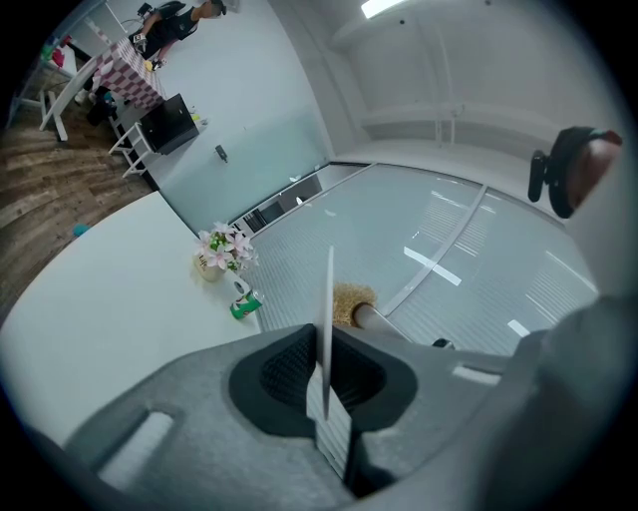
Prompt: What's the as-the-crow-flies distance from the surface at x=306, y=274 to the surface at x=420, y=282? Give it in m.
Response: 0.508 meters.

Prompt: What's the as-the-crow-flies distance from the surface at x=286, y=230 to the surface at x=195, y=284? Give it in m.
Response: 0.808 meters.

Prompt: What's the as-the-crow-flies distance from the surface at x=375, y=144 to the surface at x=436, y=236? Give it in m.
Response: 2.389 meters.

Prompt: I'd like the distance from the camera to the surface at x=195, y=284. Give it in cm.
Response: 36.6 centimeters.

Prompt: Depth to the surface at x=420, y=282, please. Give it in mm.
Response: 498 millimeters.

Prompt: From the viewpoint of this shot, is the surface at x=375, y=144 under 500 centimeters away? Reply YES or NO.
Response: YES.

